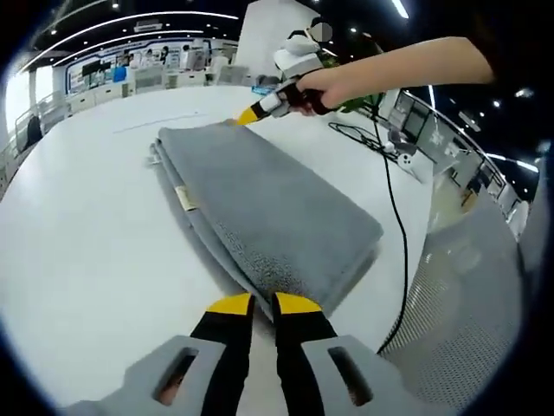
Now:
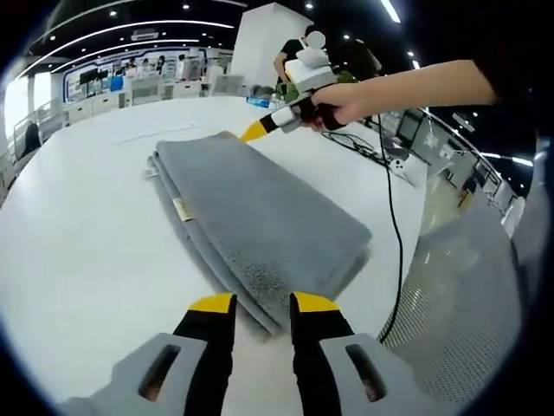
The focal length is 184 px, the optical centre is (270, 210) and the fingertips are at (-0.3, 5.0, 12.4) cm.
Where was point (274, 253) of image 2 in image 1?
[282, 245]
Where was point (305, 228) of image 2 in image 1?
[316, 220]
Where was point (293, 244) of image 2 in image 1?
[303, 238]
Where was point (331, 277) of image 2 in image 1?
[343, 273]
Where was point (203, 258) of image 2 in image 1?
[208, 250]
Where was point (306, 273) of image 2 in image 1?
[317, 268]
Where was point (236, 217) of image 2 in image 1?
[243, 206]
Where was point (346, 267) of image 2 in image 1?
[358, 263]
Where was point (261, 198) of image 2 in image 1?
[269, 187]
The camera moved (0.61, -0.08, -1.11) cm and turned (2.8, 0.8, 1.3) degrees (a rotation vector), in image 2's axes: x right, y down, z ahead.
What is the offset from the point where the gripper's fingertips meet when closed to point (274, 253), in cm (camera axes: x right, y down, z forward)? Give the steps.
In image 1: (282, 245)
Lens distortion: small
With the camera's turn undone = (282, 245) rotated by (-2.8, -0.8, -1.3) degrees = (280, 254)
Shift in x = 280 − 274 = 6 px, too small to triangulate
Depth ≈ 16.6 cm
Right of the camera = (x − centre x) × depth ÷ focal length = (274 − 270) × 16.6 ÷ 184 = 0.4 cm
Down from the camera = (y − centre y) × depth ÷ focal length = (253 − 210) × 16.6 ÷ 184 = 3.9 cm
Offset = (right, down, depth) − fingertips = (0.4, 3.9, 16.6) − (-0.3, 5.0, 12.4) = (0.7, -1.1, 4.2) cm
Would closing now pinch that exact spot? no
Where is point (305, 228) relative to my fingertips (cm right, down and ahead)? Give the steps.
In image 1: (316, 220)
Lens distortion: small
With the camera's turn undone = (316, 220) rotated by (-2.8, -0.8, -1.3) degrees = (314, 228)
Shift in x = 314 − 305 = 9 px, too small to triangulate
Depth ≈ 19.9 cm
Right of the camera = (x − centre x) × depth ÷ focal length = (305 − 270) × 19.9 ÷ 184 = 3.8 cm
Down from the camera = (y − centre y) × depth ÷ focal length = (228 − 210) × 19.9 ÷ 184 = 1.9 cm
Offset = (right, down, depth) − fingertips = (3.8, 1.9, 19.9) − (-0.3, 5.0, 12.4) = (4.1, -3.1, 7.5) cm
Would closing now pinch that exact spot? no
